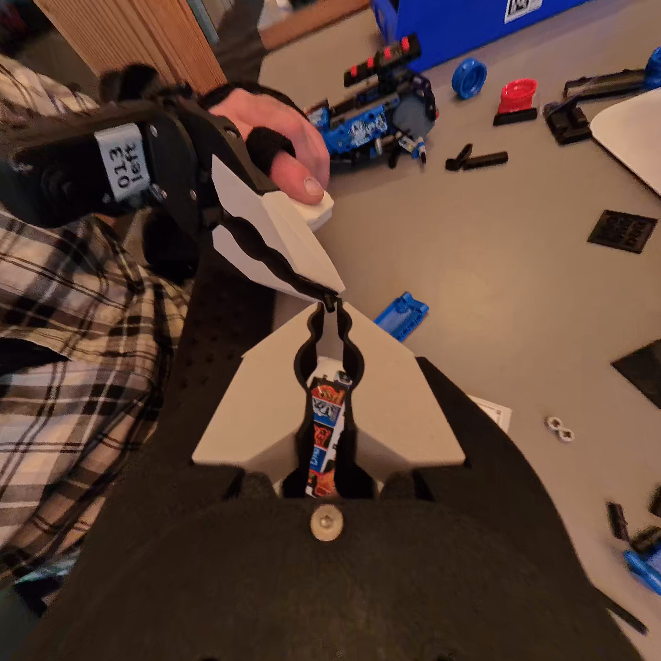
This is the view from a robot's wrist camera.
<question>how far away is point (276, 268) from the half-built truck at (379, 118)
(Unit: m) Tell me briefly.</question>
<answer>Straight-line distance, the half-built truck at (379, 118) to point (276, 268): 0.216m.</answer>
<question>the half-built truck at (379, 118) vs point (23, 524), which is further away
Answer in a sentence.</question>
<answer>Comparing the half-built truck at (379, 118) with point (23, 524), the object at greater depth is the half-built truck at (379, 118).</answer>
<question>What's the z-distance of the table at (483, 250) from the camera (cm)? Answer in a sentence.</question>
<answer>The estimated depth of the table at (483, 250) from the camera is 23.7cm.</answer>
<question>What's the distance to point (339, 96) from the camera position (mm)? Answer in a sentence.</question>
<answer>The camera is separated from point (339, 96) by 419mm.</answer>
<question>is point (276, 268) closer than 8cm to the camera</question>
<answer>nope</answer>
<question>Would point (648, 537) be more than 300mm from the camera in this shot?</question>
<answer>nope</answer>
